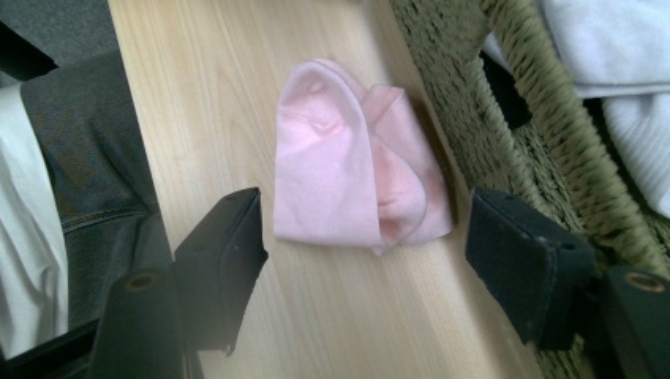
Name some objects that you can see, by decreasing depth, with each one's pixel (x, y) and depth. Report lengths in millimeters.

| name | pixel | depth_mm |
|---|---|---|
| white folded cloth | [33, 264] | 302 |
| pink cloth | [354, 166] | 189 |
| white folded cloth | [613, 51] | 178 |
| green woven basket | [560, 163] | 111 |

